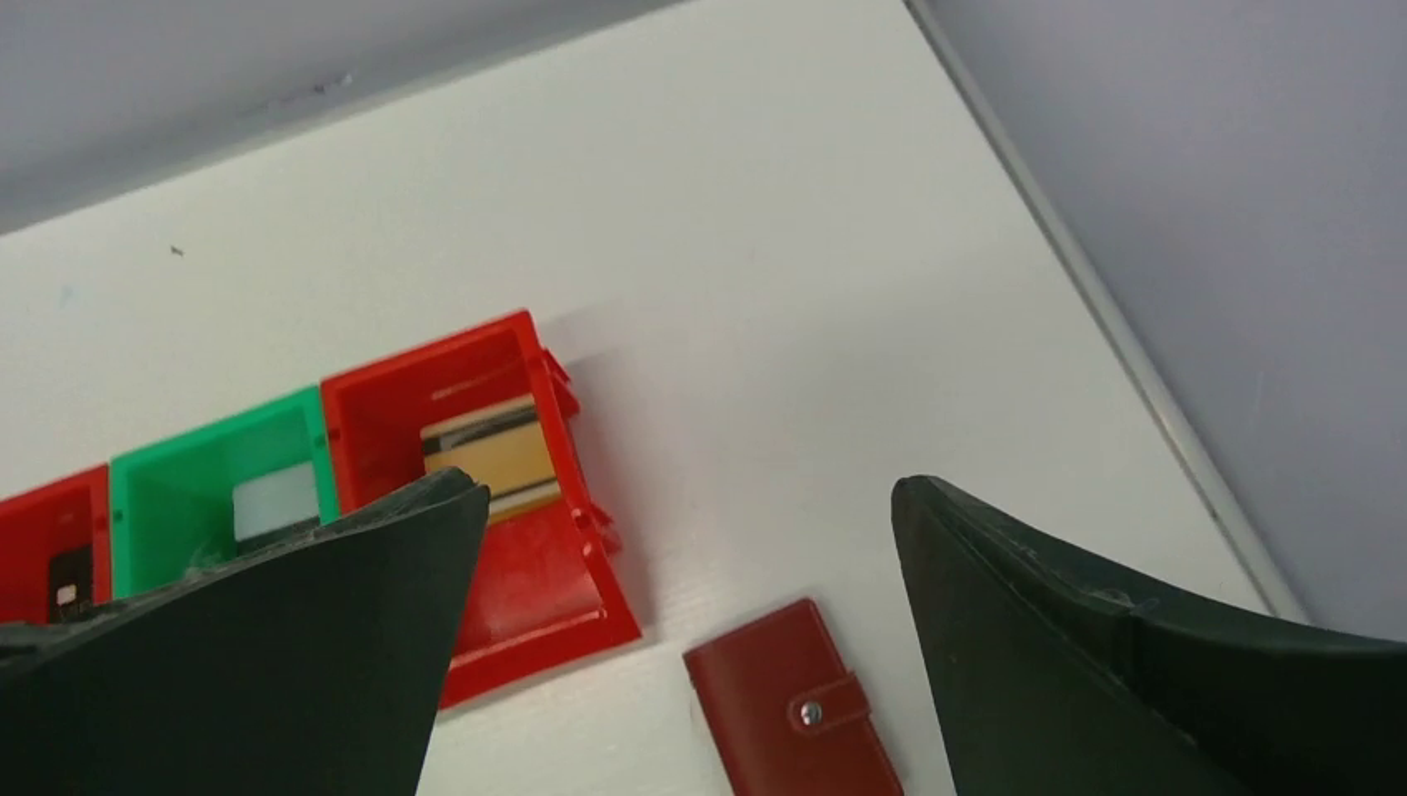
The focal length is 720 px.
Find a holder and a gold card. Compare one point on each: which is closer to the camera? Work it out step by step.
Holder: at (754, 698), depth: about 37.6 cm
Gold card: at (488, 456), depth: about 41.9 cm
Comparison: 37.6 < 41.9
Closer: holder
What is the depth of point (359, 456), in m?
0.380
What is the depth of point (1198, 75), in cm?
34.0
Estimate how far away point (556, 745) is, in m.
0.385
